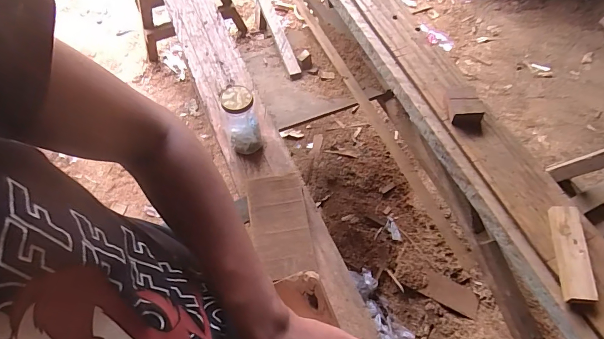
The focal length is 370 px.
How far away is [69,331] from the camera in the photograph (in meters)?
0.23

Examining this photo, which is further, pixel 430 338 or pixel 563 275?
pixel 430 338

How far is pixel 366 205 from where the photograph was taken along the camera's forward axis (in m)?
1.49

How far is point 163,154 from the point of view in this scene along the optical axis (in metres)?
0.37

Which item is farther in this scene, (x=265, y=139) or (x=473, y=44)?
(x=473, y=44)

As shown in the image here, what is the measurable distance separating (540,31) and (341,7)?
4.068ft

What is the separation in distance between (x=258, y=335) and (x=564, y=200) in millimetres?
690

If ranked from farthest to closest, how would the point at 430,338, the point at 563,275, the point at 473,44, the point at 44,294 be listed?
the point at 473,44 → the point at 430,338 → the point at 563,275 → the point at 44,294

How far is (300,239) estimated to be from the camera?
715 millimetres

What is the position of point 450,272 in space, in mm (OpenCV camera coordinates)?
(546, 380, 1348)

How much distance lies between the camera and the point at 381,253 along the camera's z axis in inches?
53.89

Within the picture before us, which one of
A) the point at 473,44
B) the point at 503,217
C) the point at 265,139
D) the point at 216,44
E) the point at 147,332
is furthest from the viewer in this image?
the point at 473,44

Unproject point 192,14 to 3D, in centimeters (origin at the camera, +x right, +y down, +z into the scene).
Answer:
(-31.4, -44.4, 104.6)

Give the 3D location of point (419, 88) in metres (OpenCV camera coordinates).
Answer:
(0.294, -0.205, 0.920)

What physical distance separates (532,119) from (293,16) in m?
1.27

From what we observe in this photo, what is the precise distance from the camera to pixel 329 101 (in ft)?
3.99

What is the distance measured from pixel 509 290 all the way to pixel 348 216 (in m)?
0.69

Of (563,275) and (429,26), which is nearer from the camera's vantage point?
(563,275)

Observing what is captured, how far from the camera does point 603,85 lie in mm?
1598

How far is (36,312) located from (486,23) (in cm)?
212.7

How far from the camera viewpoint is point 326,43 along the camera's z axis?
1.32 meters

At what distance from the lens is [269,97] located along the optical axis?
1227mm

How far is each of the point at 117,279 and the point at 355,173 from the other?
1341 millimetres
